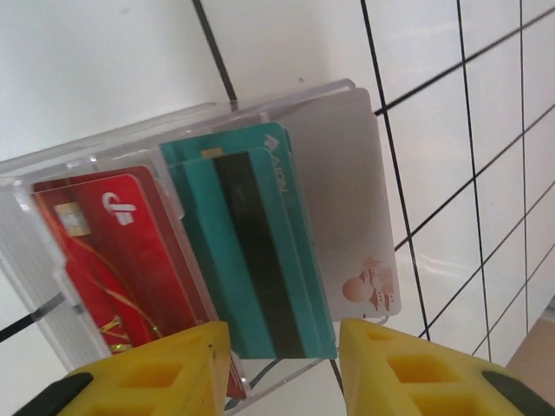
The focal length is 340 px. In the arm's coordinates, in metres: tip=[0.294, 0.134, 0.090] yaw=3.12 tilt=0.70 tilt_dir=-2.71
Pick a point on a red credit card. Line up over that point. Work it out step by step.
Red credit card: at (133, 237)
Spot straight below the gripper: (226, 297)
Error right in the picture ~ -0.029 m
Error up in the picture ~ 0.026 m
Picture right, in the arm's axes = (cos(yaw), sin(yaw)) = (cos(3.12), sin(3.12)) = (-1.000, 0.022)
Picture up, in the arm's axes = (-sin(yaw), cos(yaw)) = (-0.022, -1.000)
Move = error right * picture right + error up * picture up = -0.029 * (-1.000, 0.022) + 0.026 * (-0.022, -1.000) = (0.028, -0.027) m
New position = tip + move = (0.294, 0.134) + (0.028, -0.027) = (0.322, 0.107) m
Distance to move = sqrt(0.028**2 + (-0.027)**2) = 0.039 m
Lined up before moving (within 0.02 m)? 0.039 >= 0.02, so no
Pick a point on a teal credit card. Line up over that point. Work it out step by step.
Teal credit card: at (245, 223)
Spot straight below the gripper: (226, 297)
Error right in the picture ~ 0.003 m
Error up in the picture ~ 0.028 m
Picture right, in the arm's axes = (cos(yaw), sin(yaw)) = (cos(3.12), sin(3.12)) = (-1.000, 0.022)
Picture up, in the arm's axes = (-sin(yaw), cos(yaw)) = (-0.022, -1.000)
Move = error right * picture right + error up * picture up = 0.003 * (-1.000, 0.022) + 0.028 * (-0.022, -1.000) = (-0.004, -0.028) m
New position = tip + move = (0.294, 0.134) + (-0.004, -0.028) = (0.290, 0.106) m
Distance to move = sqrt((-0.004)**2 + (-0.028)**2) = 0.028 m
Lined up before moving (within 0.02 m)? 0.028 >= 0.02, so no
